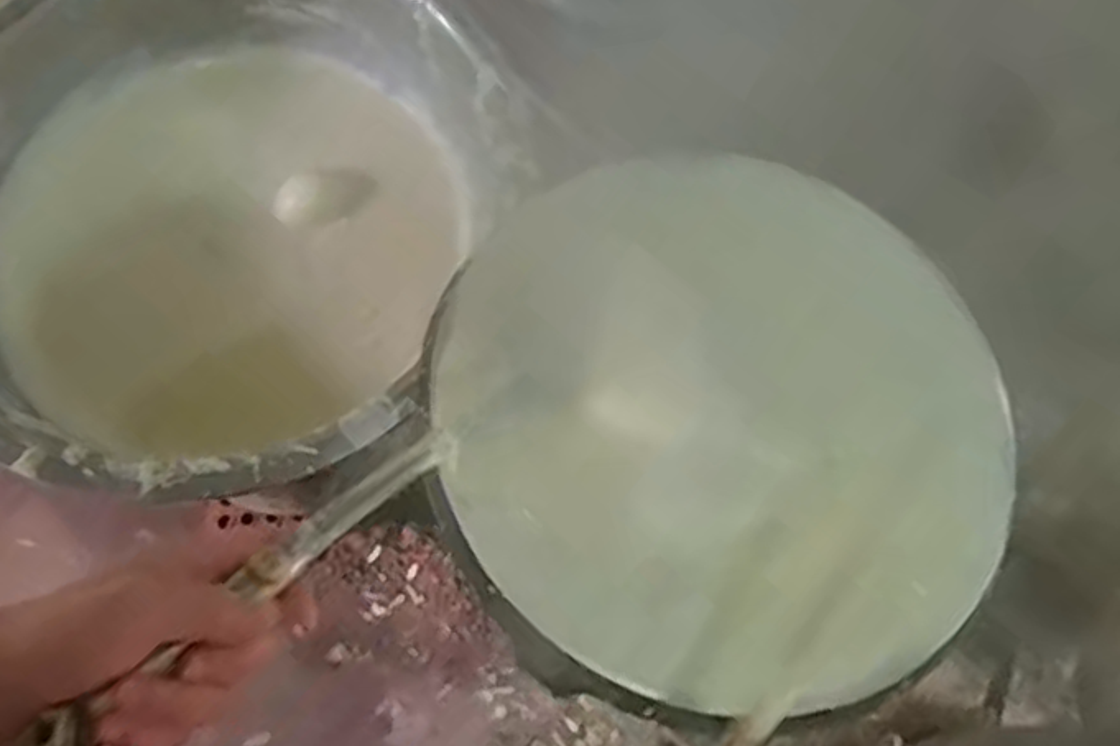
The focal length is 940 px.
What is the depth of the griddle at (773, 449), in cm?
63.4
